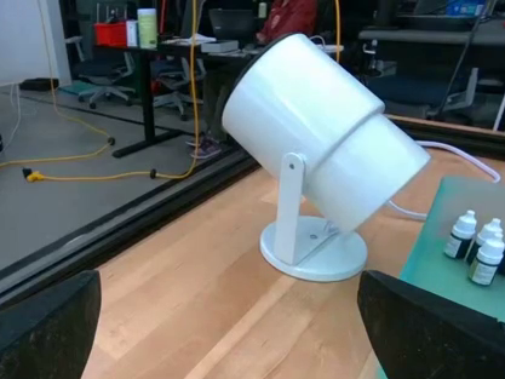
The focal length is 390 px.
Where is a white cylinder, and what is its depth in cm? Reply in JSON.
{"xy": [299, 109], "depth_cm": 30.2}
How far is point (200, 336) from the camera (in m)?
0.304
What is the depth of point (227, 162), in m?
0.566
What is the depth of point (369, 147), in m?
0.294
